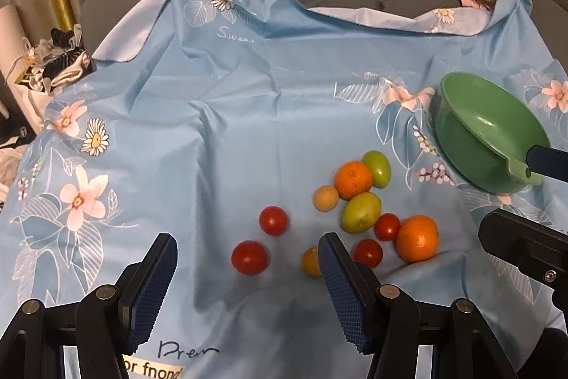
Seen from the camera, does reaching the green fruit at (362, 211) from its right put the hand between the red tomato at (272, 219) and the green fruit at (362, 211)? no
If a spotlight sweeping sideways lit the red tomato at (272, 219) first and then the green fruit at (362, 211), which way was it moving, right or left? right
